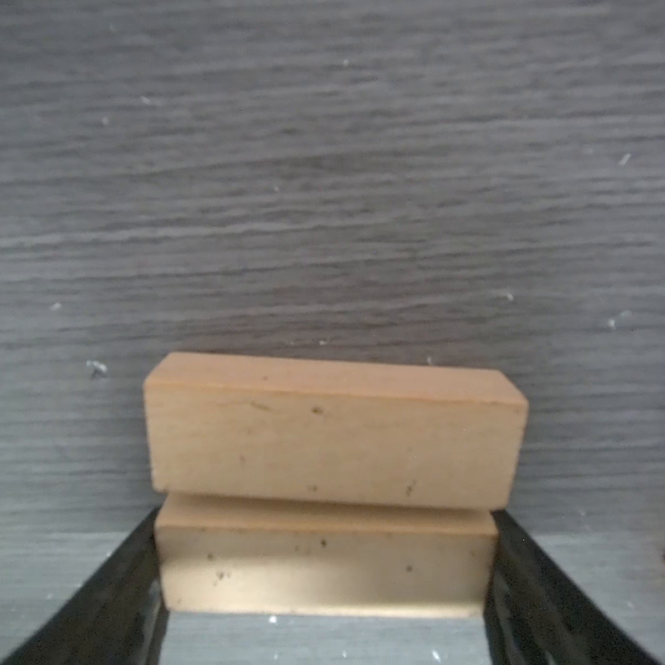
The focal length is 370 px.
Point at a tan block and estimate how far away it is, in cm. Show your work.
Position in the image: (322, 564)
Opposite edges: (158, 552), (490, 571)
Apparent size = √((490 - 158)² + (571 - 552)²) = 333 px
True size ≈ 7.0 cm
Depth = focal length × true size / apparent size = 370 × 7.0 / 333 = 7.8 cm
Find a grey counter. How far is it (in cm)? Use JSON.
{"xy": [295, 201], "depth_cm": 7.5}
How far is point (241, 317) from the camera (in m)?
0.082
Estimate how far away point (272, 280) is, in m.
0.080
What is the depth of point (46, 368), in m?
0.087
